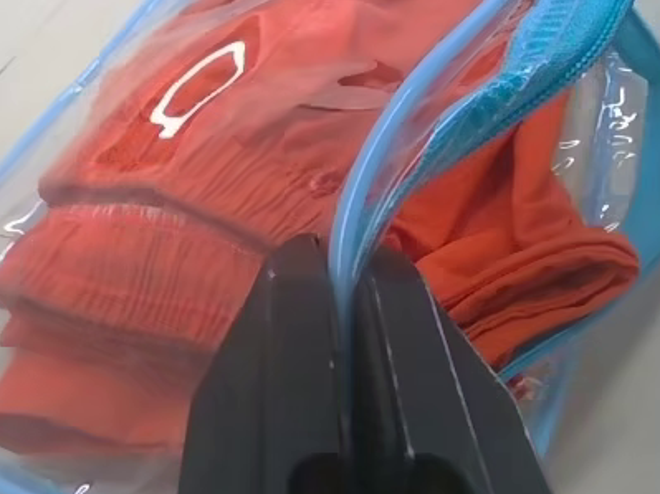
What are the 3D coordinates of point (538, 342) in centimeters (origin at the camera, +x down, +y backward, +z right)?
(1.9, -13.0, 4.0)

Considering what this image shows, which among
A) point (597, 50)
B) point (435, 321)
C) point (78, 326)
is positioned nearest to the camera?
point (435, 321)

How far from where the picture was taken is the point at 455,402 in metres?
0.064

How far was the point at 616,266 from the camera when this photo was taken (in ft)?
0.442

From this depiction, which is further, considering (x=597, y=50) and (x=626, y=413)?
(x=626, y=413)

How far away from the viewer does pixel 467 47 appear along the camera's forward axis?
0.105 metres

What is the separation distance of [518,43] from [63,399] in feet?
0.385

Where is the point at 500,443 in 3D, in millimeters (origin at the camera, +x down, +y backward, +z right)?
(18, -62, 16)

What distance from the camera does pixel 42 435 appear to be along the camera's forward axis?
0.473 feet

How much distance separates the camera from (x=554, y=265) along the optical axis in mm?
127

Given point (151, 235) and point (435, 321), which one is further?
point (151, 235)

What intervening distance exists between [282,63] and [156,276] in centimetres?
5.6

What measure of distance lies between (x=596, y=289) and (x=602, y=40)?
5.3 cm

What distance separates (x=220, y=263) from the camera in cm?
12.4

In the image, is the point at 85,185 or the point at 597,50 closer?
the point at 597,50

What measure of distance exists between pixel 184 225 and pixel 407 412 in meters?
0.079

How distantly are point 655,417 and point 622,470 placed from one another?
1.7 cm

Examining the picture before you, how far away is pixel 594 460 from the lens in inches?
6.48

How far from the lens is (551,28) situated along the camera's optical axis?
0.321 feet

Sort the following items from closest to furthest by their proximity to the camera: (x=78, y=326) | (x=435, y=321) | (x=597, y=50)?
1. (x=435, y=321)
2. (x=597, y=50)
3. (x=78, y=326)

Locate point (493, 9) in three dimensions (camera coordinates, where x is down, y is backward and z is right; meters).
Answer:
(-0.040, -0.109, 0.027)

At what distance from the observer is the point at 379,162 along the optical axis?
0.297 ft

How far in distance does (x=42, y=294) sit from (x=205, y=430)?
0.304 ft
